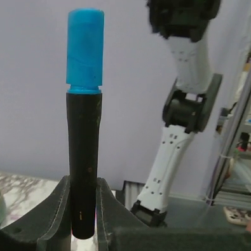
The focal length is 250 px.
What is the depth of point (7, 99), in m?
0.842
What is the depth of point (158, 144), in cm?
85.3
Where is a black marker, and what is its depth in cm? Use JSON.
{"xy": [83, 168], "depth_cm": 11.6}
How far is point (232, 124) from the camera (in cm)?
75.8
